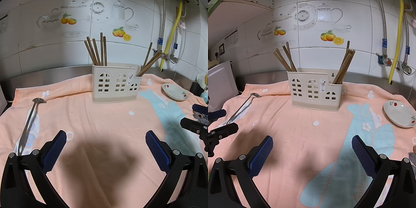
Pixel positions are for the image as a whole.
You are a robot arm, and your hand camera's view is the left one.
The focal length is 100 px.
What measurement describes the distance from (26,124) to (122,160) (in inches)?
11.30

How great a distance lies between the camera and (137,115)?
333 mm

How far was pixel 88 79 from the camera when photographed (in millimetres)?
406

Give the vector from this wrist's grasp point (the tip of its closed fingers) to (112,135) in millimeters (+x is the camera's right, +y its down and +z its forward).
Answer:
(19, 51, 126)

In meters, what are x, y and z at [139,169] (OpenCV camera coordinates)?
(0.079, 0.147, 0.177)

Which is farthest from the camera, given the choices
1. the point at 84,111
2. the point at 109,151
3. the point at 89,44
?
the point at 84,111

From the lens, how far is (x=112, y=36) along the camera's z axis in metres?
0.363

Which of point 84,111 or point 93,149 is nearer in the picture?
point 93,149

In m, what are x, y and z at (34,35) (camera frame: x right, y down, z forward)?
(-0.288, -0.279, 0.250)

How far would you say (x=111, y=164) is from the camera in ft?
0.615

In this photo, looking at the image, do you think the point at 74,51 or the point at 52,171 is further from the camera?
the point at 74,51

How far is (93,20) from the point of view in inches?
11.64

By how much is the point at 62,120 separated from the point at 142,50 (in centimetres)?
49.7

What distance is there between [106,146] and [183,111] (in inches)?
15.97

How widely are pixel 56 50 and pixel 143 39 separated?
0.425 meters

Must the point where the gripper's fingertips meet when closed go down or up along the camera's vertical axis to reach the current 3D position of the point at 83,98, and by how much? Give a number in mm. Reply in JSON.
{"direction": "up", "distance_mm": 55}

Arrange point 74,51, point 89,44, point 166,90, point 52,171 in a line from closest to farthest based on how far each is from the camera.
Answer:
1. point 52,171
2. point 89,44
3. point 74,51
4. point 166,90

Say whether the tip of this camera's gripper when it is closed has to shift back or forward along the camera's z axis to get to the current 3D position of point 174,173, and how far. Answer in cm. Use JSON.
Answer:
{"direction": "back", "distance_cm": 9.0}

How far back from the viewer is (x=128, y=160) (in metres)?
0.197

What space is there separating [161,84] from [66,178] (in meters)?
0.647

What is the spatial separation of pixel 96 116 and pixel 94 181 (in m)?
0.197

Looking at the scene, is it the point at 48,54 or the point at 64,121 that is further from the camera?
the point at 48,54

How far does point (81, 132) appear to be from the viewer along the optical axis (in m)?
0.254

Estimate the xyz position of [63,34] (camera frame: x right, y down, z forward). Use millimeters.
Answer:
(-164, -280, 299)

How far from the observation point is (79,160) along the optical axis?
0.189m

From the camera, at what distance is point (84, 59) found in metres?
0.396

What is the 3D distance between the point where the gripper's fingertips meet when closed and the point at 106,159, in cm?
11.4
